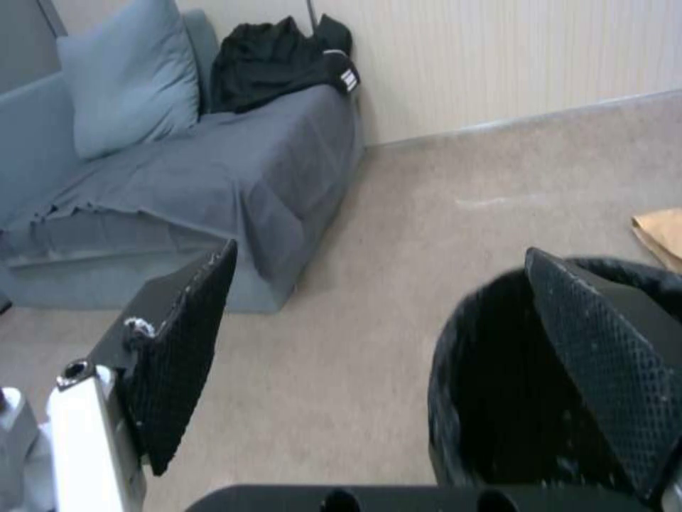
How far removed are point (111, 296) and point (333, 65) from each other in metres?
0.91

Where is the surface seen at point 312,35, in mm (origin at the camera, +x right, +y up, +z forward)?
(-101, 598, 1234)

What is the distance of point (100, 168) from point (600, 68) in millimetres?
1622

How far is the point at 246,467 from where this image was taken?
1.991 feet

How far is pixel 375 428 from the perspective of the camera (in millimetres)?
584

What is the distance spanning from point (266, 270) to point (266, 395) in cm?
20.0

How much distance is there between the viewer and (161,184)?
0.81 metres

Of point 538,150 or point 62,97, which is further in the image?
point 62,97

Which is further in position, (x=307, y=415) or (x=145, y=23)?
(x=145, y=23)

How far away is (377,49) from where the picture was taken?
4.006 feet

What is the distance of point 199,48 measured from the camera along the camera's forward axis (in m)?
1.31

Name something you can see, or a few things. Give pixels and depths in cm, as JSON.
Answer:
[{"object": "brown paper bag", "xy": [660, 235], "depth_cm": 62.1}, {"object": "bin", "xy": [497, 383], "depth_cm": 37.9}]

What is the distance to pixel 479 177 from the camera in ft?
3.32

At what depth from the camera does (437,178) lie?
107.7cm

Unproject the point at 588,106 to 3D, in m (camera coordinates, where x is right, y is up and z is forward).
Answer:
(0.784, 0.367, 1.094)

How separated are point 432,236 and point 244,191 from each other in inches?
18.51

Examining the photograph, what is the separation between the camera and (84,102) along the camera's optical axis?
1349 millimetres

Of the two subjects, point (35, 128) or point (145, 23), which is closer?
point (145, 23)
